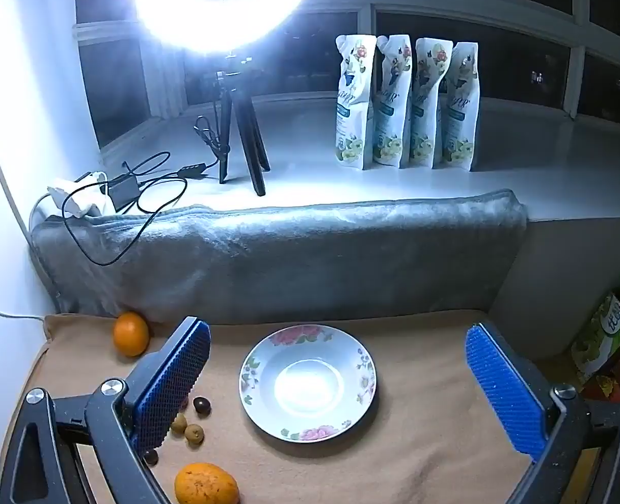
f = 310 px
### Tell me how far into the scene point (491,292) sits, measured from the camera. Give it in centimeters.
About 43.7cm

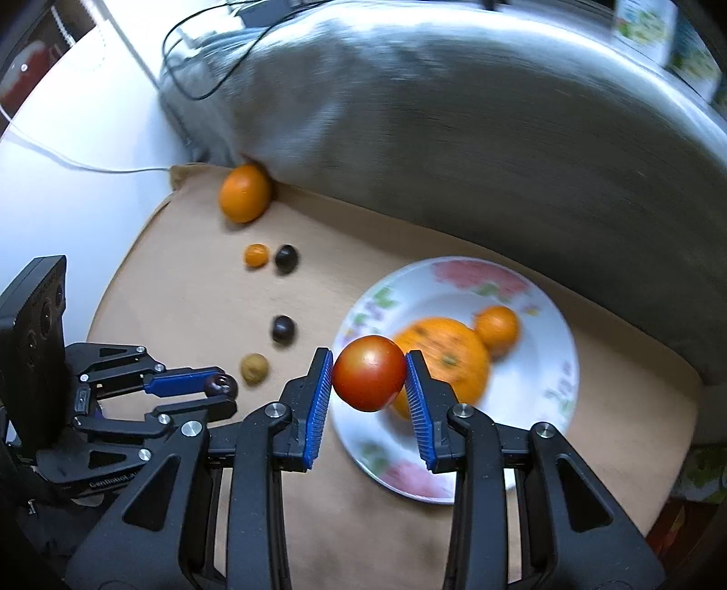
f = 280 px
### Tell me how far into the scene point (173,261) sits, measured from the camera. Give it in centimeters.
About 34.3cm

